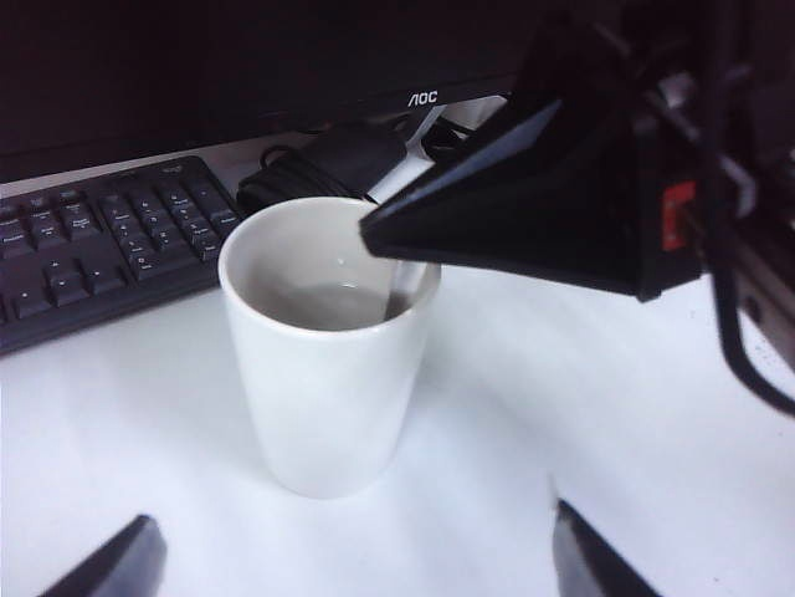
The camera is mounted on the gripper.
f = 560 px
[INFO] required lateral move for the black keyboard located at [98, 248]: left
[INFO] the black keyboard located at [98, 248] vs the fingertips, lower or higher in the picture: higher
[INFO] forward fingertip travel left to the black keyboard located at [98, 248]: 24.2 cm
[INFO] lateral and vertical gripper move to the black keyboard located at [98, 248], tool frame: 17.6 cm to the left, then 5.6 cm down
